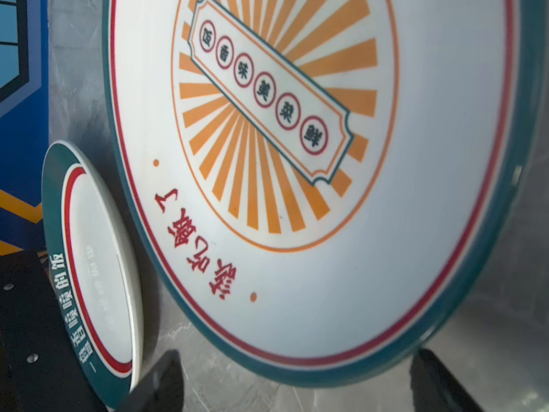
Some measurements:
Prompt: What advance is still needed to bring the fingertips level with the sunburst plate seen at [296, 106] in mm? Just the number.
Response: 61

Prompt: Aligning with the sunburst plate seen at [296, 106]. Lateral correction? Vertical correction in mm? Just the number. Positive means left and down.
Response: [-2, -48]

